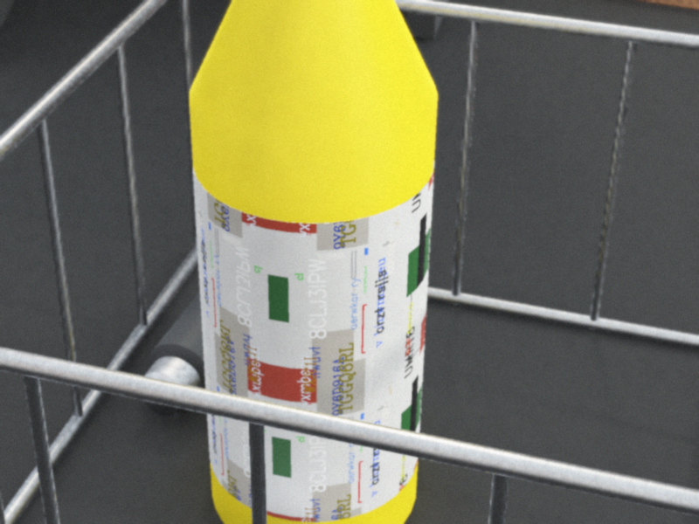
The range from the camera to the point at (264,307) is 346 mm.
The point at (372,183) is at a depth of 327 mm.
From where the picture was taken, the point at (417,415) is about 390 mm away.
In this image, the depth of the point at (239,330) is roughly 354 mm.
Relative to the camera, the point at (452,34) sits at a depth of 689 mm.
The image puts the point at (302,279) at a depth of 338 mm.
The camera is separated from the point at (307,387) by 357 mm.
